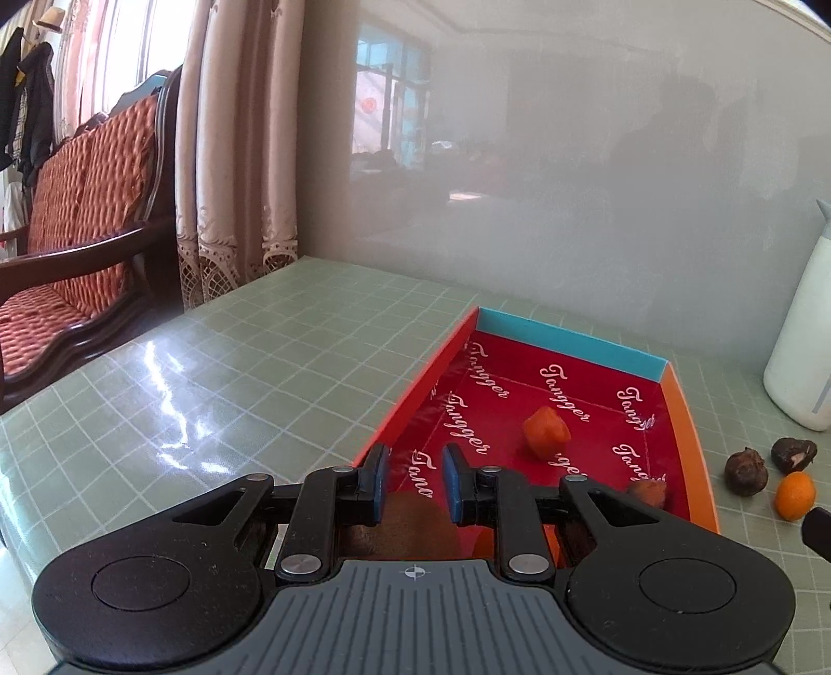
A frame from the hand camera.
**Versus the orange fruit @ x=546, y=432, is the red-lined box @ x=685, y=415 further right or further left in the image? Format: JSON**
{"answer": "right"}

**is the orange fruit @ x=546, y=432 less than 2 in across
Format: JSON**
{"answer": true}

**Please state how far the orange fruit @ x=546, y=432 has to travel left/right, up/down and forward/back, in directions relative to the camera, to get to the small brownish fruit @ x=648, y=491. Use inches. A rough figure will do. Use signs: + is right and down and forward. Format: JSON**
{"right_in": 2, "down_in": 1, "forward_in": -2}

